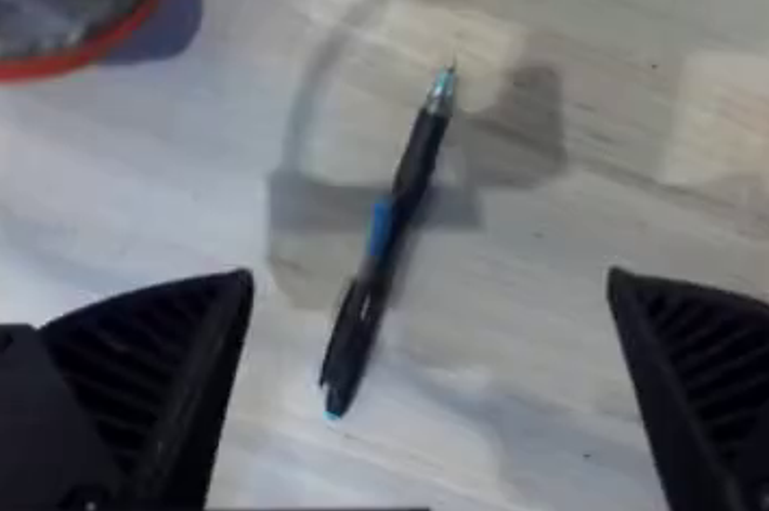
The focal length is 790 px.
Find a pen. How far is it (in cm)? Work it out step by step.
Position in the image: (397, 206)
Edge pixels: (326, 410), (446, 68)
Apparent size = √((446 - 326)² + (410 - 68)²) = 362 px
Real size ≈ 14.1 cm
Depth = focal length × real size / apparent size = 790 × 14.1 / 362 = 30.8 cm
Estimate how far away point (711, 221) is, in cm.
29.6
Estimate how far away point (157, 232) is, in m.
0.31
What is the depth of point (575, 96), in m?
0.29
